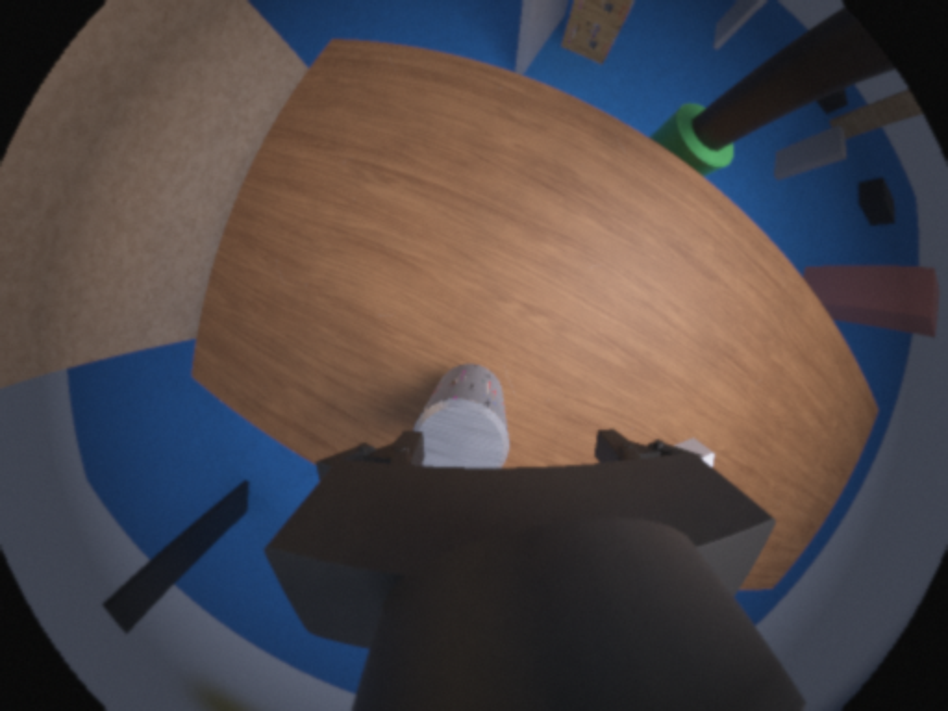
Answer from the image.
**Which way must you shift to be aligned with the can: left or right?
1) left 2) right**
1) left

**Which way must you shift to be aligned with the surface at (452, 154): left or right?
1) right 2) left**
2) left

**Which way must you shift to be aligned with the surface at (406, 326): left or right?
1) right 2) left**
2) left

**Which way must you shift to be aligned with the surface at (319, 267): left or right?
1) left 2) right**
1) left

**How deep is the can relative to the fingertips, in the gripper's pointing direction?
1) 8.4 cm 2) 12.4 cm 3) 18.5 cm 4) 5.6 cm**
4) 5.6 cm

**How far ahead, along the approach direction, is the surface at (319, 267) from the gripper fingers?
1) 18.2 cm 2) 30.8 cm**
1) 18.2 cm

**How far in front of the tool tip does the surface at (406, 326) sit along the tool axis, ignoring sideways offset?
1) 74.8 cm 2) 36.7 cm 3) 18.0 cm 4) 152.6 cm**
3) 18.0 cm

